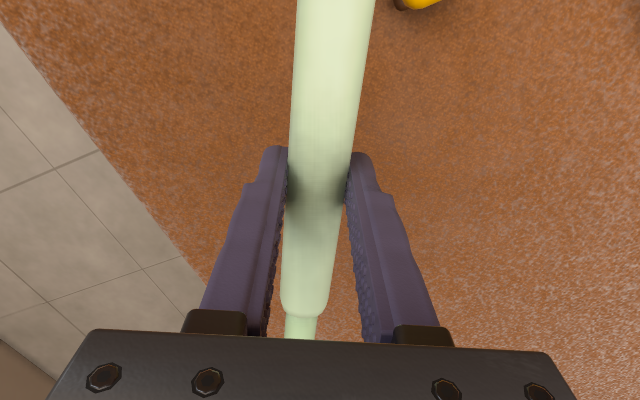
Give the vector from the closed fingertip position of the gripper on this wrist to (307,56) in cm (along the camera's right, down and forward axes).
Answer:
(-0.3, -3.2, -4.7)

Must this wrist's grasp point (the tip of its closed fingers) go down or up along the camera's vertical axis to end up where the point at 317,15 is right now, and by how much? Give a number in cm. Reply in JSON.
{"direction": "up", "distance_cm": 4.2}

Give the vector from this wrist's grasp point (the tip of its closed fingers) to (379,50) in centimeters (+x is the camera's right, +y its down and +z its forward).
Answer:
(4.4, -9.1, 9.0)

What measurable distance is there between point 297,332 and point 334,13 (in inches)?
6.21

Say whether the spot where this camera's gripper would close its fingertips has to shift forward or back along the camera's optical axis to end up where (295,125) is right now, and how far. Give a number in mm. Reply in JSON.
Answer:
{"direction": "back", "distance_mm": 32}

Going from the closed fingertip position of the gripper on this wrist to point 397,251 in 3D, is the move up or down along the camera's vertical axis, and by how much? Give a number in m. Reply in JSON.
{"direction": "down", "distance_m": 0.031}

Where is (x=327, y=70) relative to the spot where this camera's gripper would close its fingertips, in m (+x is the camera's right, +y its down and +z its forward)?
(0.004, -0.027, -0.047)

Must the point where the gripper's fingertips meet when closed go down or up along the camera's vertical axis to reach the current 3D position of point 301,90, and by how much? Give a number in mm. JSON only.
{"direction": "up", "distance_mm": 23}

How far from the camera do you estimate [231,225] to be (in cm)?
10.6

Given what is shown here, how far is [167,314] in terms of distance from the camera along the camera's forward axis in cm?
147.0

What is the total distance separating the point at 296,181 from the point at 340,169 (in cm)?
1.8

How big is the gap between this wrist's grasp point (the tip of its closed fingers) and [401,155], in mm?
151

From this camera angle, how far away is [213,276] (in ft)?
0.29

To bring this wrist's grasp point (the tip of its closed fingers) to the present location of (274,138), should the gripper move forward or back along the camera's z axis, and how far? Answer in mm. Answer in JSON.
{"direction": "forward", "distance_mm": 123}

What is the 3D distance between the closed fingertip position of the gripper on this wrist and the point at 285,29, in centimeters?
13.3

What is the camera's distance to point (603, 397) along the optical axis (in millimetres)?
490

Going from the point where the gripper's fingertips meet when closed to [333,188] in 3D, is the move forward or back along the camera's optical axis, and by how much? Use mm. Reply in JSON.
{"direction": "back", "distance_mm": 22}

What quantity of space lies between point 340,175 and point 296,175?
18 mm

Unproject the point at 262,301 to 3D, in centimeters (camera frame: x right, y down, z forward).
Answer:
(-1.3, 2.3, 8.3)

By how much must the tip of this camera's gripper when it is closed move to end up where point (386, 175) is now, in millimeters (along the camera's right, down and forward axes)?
(59, -5, 142)
